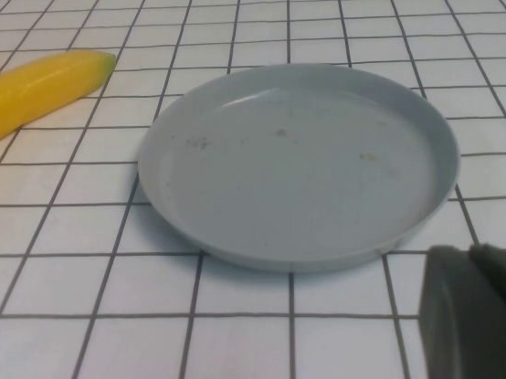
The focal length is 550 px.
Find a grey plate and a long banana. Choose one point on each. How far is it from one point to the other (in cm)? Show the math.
Grey plate: at (287, 167), depth ~ 34.4 cm
Long banana: at (23, 94), depth ~ 38.1 cm
Gap in the image plane ~ 18.5 cm
Depth gap = 38.1 - 34.4 = 3.7 cm
Distance = sqrt(gap in the image plane**2 + depth gap**2) = sqrt(18.5**2 + 3.7**2) = 18.9 cm
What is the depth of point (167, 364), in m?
0.249
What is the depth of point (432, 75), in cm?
41.7
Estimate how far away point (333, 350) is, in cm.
24.9
